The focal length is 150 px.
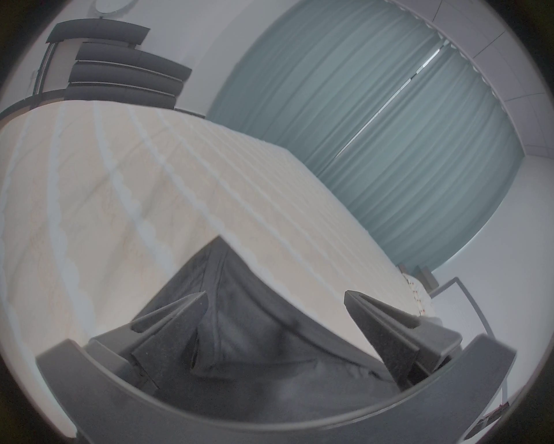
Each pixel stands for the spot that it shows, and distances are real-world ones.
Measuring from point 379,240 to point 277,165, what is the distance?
1345mm

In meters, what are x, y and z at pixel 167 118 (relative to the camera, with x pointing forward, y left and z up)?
(0.257, 0.256, 0.241)

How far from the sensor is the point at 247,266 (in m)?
0.152

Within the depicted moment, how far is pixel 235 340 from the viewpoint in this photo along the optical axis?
0.093 metres

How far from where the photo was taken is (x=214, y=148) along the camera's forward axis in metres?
0.304

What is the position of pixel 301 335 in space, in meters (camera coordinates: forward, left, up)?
(0.127, -0.025, -0.114)

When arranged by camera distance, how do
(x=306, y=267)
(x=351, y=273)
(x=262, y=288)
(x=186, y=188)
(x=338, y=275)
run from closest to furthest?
1. (x=262, y=288)
2. (x=186, y=188)
3. (x=306, y=267)
4. (x=338, y=275)
5. (x=351, y=273)

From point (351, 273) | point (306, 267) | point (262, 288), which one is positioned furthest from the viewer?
point (351, 273)

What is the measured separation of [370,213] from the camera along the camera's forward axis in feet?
4.208

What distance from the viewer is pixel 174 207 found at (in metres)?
0.142

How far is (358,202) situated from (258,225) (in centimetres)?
135.6

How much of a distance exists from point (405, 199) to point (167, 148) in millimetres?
1653

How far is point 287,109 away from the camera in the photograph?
1.271 meters

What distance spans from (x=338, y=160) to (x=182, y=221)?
1411mm

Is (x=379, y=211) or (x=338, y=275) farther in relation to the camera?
(x=379, y=211)

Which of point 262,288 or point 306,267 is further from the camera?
point 306,267

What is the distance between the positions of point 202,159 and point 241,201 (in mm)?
112

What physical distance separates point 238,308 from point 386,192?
152.0cm

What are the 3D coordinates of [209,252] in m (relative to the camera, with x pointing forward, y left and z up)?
(0.131, 0.063, -0.029)

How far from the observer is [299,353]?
0.112 meters

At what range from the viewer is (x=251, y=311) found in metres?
0.118

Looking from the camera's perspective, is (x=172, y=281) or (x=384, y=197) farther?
(x=384, y=197)

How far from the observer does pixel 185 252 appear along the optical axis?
0.121m
